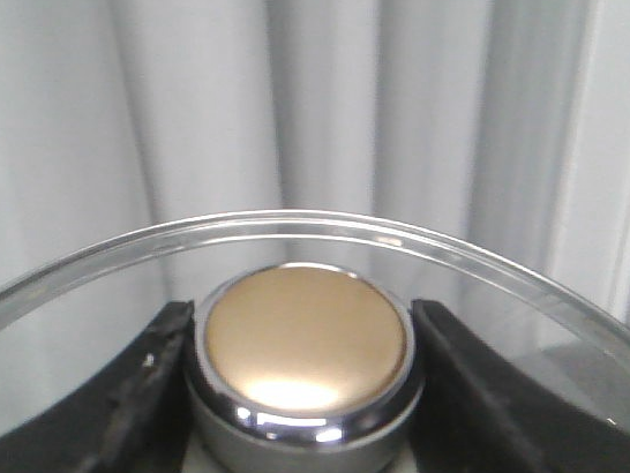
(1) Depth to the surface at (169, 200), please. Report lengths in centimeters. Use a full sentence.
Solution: The range from the camera to the surface at (169, 200) is 44.1 cm.
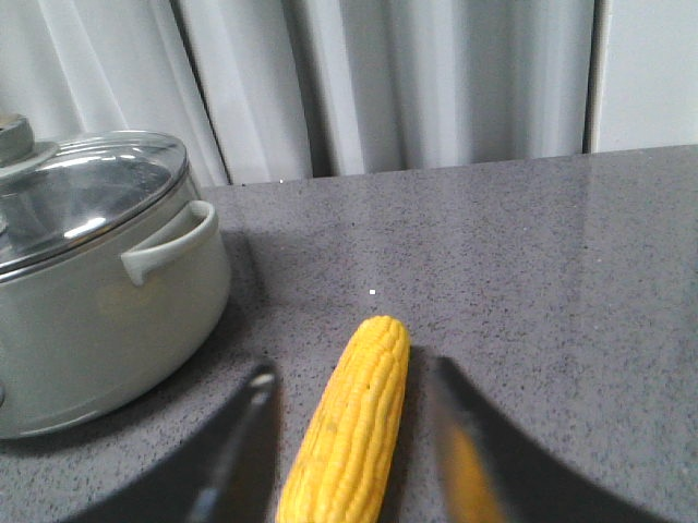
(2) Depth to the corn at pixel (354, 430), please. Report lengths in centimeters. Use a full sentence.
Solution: The range from the camera to the corn at pixel (354, 430) is 28.6 cm.
